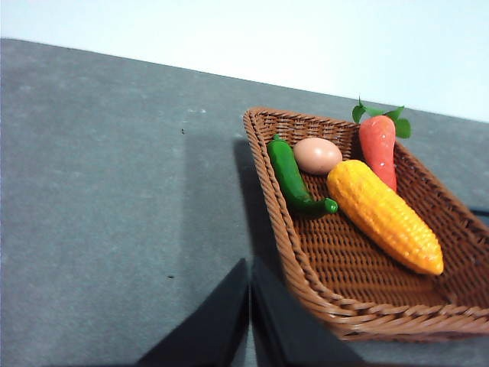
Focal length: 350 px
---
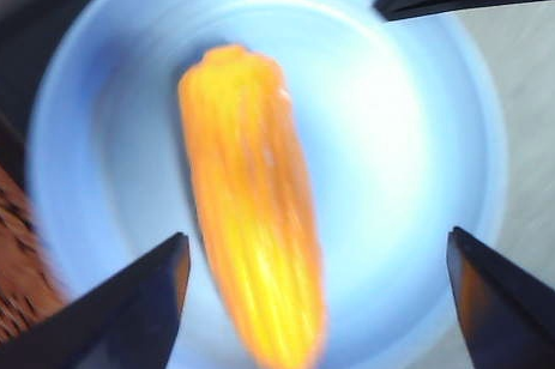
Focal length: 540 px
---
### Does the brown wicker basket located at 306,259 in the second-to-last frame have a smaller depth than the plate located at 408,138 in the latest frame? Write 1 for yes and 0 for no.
1

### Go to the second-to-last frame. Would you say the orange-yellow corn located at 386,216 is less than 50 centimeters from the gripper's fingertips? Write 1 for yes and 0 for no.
1

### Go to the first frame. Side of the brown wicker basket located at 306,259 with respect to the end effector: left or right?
right

